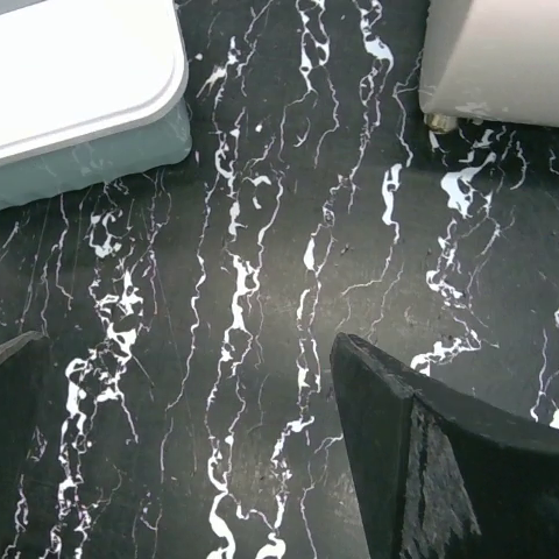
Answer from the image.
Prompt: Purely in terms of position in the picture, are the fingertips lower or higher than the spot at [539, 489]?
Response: higher

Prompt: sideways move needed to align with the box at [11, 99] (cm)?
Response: 11.6cm left

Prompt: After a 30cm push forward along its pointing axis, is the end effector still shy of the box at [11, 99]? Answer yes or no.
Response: no

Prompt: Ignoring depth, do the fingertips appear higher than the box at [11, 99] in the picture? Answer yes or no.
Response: no

